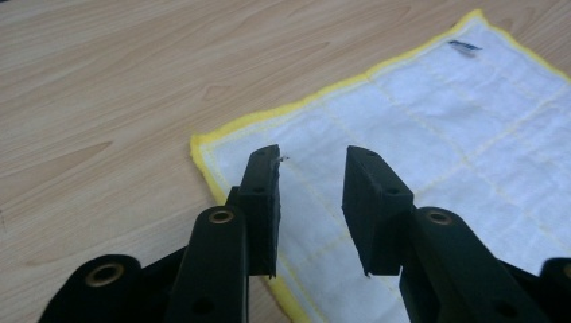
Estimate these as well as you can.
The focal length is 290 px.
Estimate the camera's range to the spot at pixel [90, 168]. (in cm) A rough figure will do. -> Maybe 17cm.
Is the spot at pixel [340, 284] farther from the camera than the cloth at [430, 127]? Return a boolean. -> False
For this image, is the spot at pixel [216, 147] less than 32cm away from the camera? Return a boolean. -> True
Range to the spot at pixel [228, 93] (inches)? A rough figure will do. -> Roughly 8in.
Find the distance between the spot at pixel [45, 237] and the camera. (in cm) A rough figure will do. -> Looks like 15cm.
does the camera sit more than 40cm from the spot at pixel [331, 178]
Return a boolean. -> False
